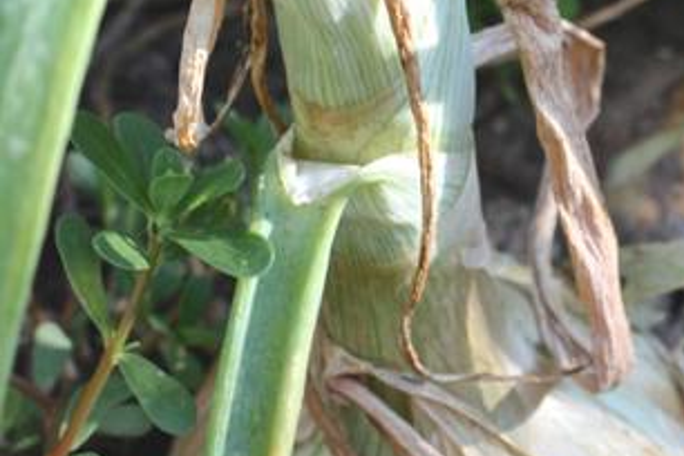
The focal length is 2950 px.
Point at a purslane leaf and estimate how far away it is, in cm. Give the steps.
Pixel: (83, 269)
Edges: (65, 217), (106, 334)
Size in pixels = sqrt((106 - 65)**2 + (334 - 217)**2) = 124 px
Real size ~ 2.2 cm
Depth = focal length * real size / size in pixels = 2950 * 2.2 / 124 = 52.3 cm
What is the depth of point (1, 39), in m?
0.396
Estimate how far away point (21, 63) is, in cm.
39.6
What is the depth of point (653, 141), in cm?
69.3
